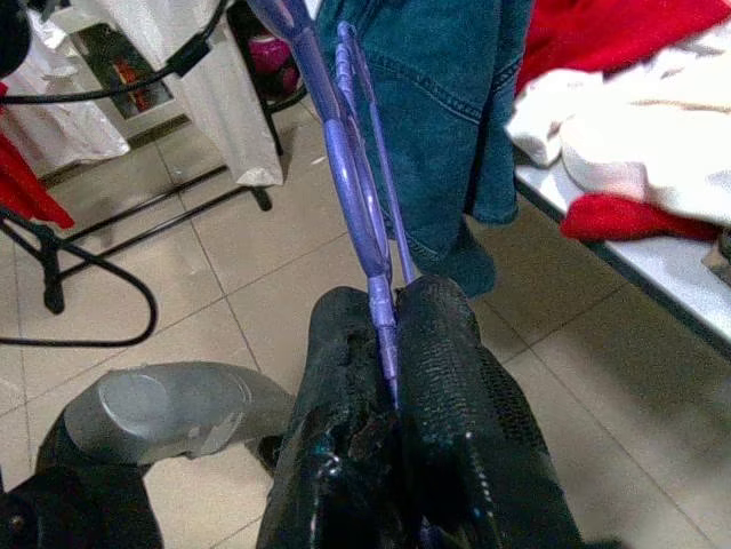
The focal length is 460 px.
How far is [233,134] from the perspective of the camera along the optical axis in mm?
1233

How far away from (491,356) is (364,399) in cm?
2.1

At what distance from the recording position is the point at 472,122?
333mm

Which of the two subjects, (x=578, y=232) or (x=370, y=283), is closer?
(x=370, y=283)

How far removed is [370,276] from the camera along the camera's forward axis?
3.42 inches

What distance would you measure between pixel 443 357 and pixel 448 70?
28.9 cm

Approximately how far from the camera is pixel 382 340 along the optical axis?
75 millimetres

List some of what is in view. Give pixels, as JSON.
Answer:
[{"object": "thin purple wire", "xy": [355, 182]}]

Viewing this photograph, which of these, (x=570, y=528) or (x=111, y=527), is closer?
(x=570, y=528)

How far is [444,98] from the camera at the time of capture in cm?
32.1

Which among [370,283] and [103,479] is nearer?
[370,283]

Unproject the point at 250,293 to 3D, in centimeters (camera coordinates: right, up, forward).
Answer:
(-27.1, -5.6, 107.4)

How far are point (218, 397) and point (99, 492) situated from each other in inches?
5.33

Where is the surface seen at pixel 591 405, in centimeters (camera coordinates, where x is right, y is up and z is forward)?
(45.5, -27.6, 93.4)

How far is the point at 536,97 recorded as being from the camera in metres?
0.368

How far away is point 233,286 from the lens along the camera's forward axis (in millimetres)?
1076

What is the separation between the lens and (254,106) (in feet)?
3.865

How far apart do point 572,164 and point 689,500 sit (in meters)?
0.834
